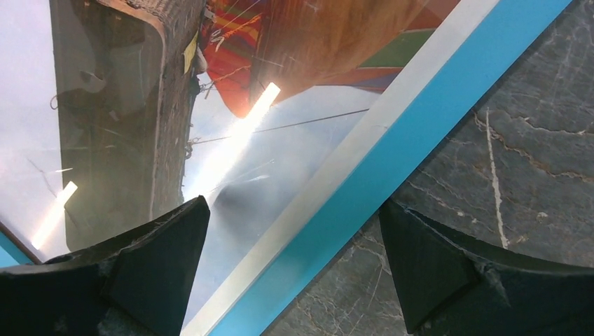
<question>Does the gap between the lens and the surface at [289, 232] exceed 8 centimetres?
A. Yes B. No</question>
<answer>A</answer>
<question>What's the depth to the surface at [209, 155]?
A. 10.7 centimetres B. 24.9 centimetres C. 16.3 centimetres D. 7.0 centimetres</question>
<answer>C</answer>
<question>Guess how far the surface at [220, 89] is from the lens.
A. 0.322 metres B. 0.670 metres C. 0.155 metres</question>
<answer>C</answer>
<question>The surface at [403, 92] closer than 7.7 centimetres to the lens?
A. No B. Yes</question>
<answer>A</answer>
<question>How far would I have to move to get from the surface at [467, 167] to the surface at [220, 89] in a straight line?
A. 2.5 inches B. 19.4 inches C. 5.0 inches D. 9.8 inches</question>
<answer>C</answer>
